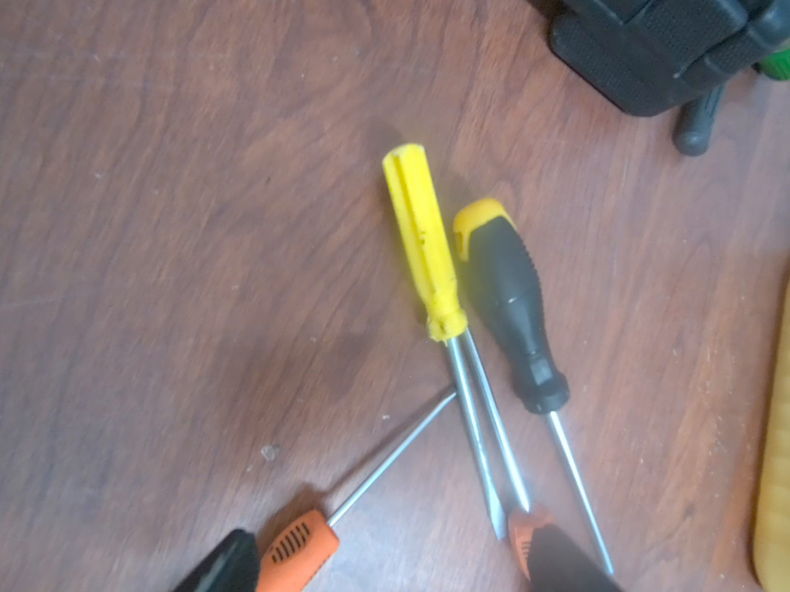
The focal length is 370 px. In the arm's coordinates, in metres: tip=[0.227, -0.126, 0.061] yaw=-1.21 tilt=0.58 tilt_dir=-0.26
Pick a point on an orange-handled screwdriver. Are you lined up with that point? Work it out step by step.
Orange-handled screwdriver: at (301, 549)
Where the gripper would land: (349, 463)
Offset right in the image ~ -0.020 m
Offset up in the image ~ -0.020 m
Image right, in the arm's axes = (cos(yaw), sin(yaw)) = (cos(-1.21), sin(-1.21)) = (0.353, -0.936)
Image up, in the arm's axes = (-sin(yaw), cos(yaw)) = (0.936, 0.353)
Move = offset right * image right + offset up * image up = -0.020 * (0.353, -0.936) + (-0.020) * (0.936, 0.353) = (-0.026, 0.012) m
New position = tip + move = (0.227, -0.126) + (-0.026, 0.012) = (0.201, -0.114) m
Length of the move = sqrt((-0.026)**2 + 0.012**2) = 0.029 m
Lined up (within 0.02 m)? 0.029 >= 0.02, so no
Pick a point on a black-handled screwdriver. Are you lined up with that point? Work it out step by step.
Black-handled screwdriver: at (501, 281)
Where the gripper would land: (349, 463)
Offset right in the image ~ 0.053 m
Offset up in the image ~ 0.067 m
Image right, in the arm's axes = (cos(yaw), sin(yaw)) = (cos(-1.21), sin(-1.21)) = (0.353, -0.936)
Image up, in the arm's axes = (-sin(yaw), cos(yaw)) = (0.936, 0.353)
Move = offset right * image right + offset up * image up = 0.053 * (0.353, -0.936) + 0.067 * (0.936, 0.353) = (0.081, -0.026) m
New position = tip + move = (0.227, -0.126) + (0.081, -0.026) = (0.308, -0.152) m
Length of the move = sqrt(0.081**2 + (-0.026)**2) = 0.085 m
Lined up (within 0.02 m)? 0.085 >= 0.02, so no
